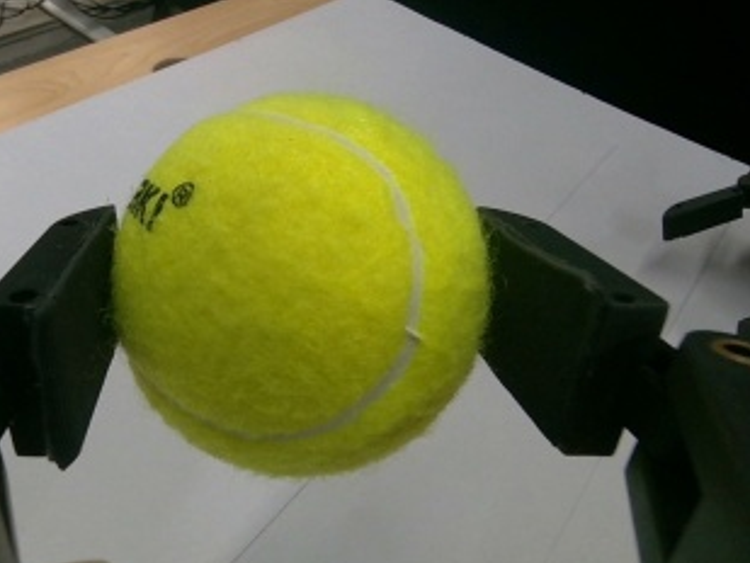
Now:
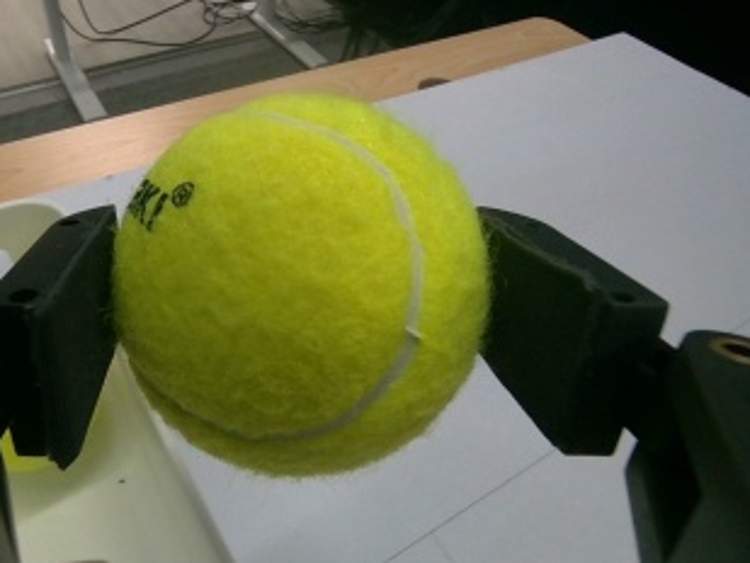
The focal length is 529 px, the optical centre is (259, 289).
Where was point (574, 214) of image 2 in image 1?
hidden
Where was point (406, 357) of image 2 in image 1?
on the gripper
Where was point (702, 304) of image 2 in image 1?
hidden
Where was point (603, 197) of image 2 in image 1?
hidden
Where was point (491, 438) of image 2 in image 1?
[203, 517]
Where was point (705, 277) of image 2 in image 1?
hidden
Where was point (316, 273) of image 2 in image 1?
moved
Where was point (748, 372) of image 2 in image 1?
on the gripper
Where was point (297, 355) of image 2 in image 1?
moved
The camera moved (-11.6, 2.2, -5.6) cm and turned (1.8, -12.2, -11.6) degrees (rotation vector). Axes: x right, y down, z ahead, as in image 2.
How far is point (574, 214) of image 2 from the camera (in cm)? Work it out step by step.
Match in image 1: hidden, so can't triangulate
Estimated depth ≈ 38.9 cm
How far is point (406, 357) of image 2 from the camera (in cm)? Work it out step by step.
Match in image 1: it moves with the camera, so can't triangulate
Estimated depth ≈ 6.5 cm
